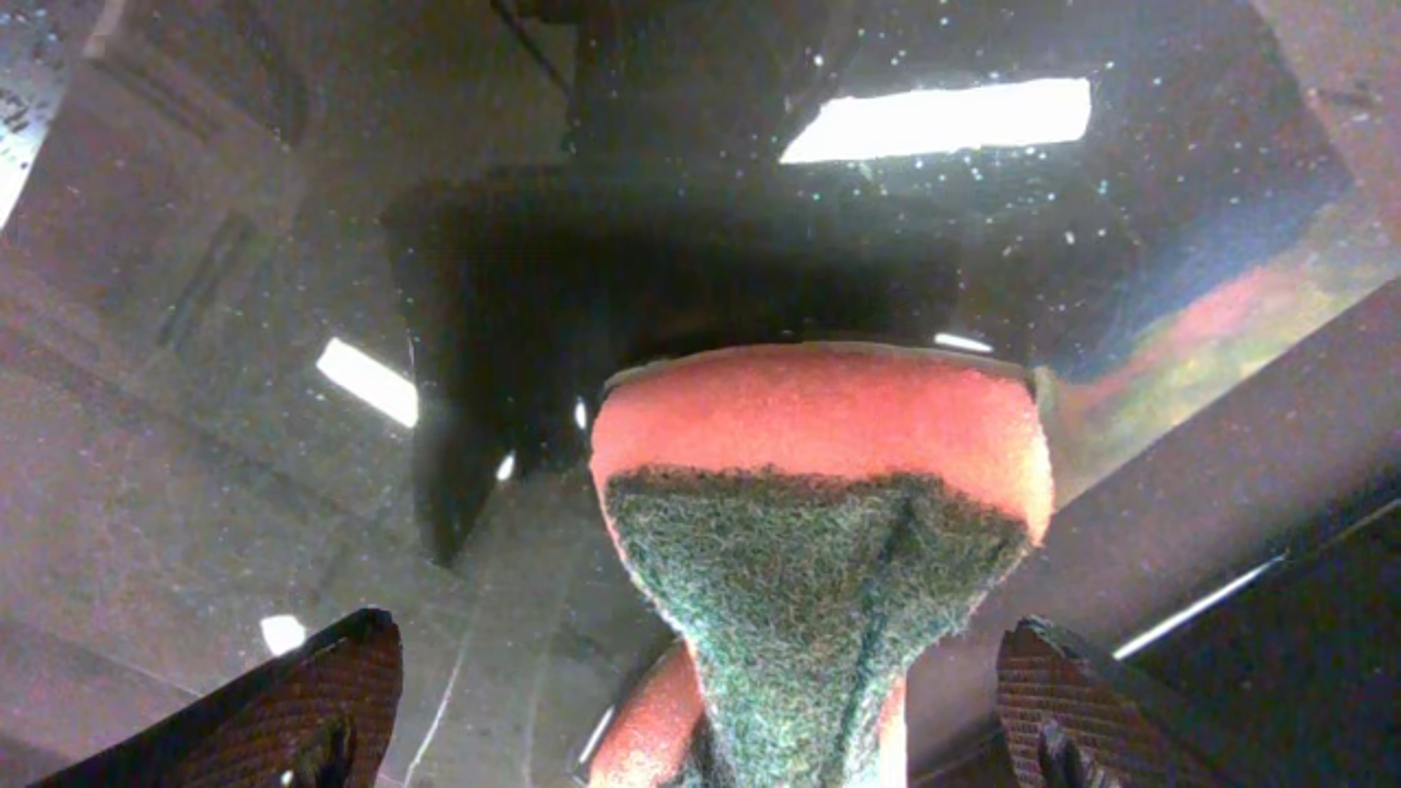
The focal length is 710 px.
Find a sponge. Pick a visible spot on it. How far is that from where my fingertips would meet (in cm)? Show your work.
Where the fingertips would meet: at (695, 648), depth ≈ 9.5 cm
Sponge: at (824, 471), depth ≈ 6.7 cm
Ahead = object depth − fingertip depth = 6.7 − 9.5 = -2.8 cm
Right of the fingertips ≈ 1.2 cm
Down from the fingertips ≈ -2.7 cm
Straight-line distance = √(ahead² + right² + down²) = √((-2.8)² + 1.2² + (-2.7)²) = 4.1 cm
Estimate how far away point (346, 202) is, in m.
0.080
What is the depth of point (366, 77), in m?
0.074
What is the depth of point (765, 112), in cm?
7.6
